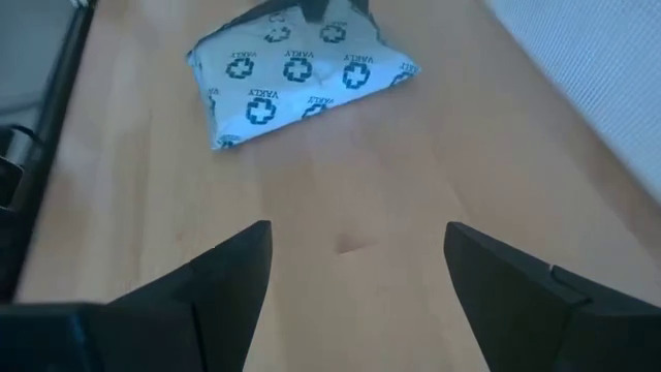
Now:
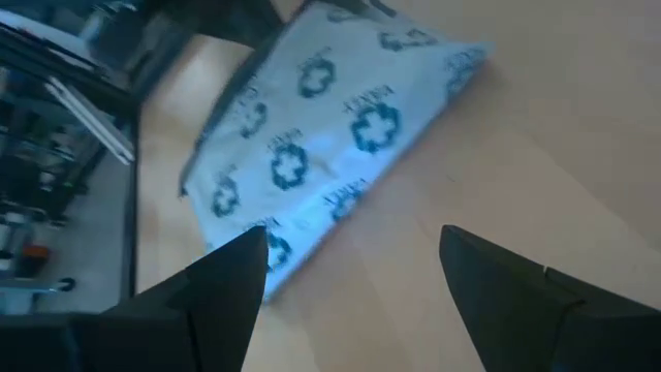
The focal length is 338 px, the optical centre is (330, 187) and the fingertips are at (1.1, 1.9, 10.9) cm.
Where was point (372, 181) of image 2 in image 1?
[335, 105]
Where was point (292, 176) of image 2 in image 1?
[297, 76]
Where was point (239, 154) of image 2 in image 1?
[260, 48]
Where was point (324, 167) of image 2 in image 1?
[319, 80]
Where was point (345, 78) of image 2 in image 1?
[350, 43]
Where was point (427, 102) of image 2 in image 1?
[383, 79]
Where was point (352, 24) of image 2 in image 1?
[364, 19]
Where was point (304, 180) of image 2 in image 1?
[304, 81]
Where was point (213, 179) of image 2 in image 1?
[233, 55]
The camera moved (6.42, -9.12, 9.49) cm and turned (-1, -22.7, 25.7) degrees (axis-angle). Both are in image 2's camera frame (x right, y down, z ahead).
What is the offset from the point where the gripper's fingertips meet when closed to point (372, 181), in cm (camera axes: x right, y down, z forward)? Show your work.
Same point in image 1: (335, 105)
Lens distortion: small
Without the rotation = (335, 105) rotated by (1, 22.7, -25.7) degrees = (431, 69)
Shift in y = 69 − 181 = -112 px
Pixels from centre = 69 − 187 = -118 px
Depth = (focal length × move down − pixels from centre × move ahead) ÷ shift = (338 × (-9.12) − (-118) × 9.49) ÷ (-112) = (-3082.56 − (-1119.82)) ÷ (-112) = -1962.74 ÷ (-112) = 17.5 cm
Right of the camera = (x − centre x) × depth ÷ focal length = (372 − 330) × 17.5 ÷ 338 = 2.2 cm
Down from the camera = (y − centre y) × depth ÷ focal length = (181 − 187) × 17.5 ÷ 338 = -0.3 cm
From the fingertips = (right, down, depth) − fingertips = (2.2, -0.3, 17.5) − (1.1, 1.9, 10.9) = (1.1, -2.2, 6.6) cm
Between the fingers? no
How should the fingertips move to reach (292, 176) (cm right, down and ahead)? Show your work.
Same point in image 1: (297, 76)
Lens distortion: small
Without the rotation = (297, 76) rotated by (1, 22.7, -25.7) degrees = (381, 64)
Shift in y = 64 − 176 = -112 px
Pixels from centre = 64 − 187 = -123 px
Depth = (focal length × move down − pixels from centre × move ahead) ÷ shift = (338 × (-9.12) − (-123) × 9.49) ÷ (-112) = (-3082.56 − (-1167.27)) ÷ (-112) = -1915.29 ÷ (-112) = 17.1 cm
Right of the camera = (x − centre x) × depth ÷ focal length = (292 − 330) × 17.1 ÷ 338 = -1.9 cm
Down from the camera = (y − centre y) × depth ÷ focal length = (176 − 187) × 17.1 ÷ 338 = -0.6 cm
From the fingertips = (right, down, depth) − fingertips = (-1.9, -0.6, 17.1) − (1.1, 1.9, 10.9) = (-3.0, -2.5, 6.2) cm
Between the fingers? no
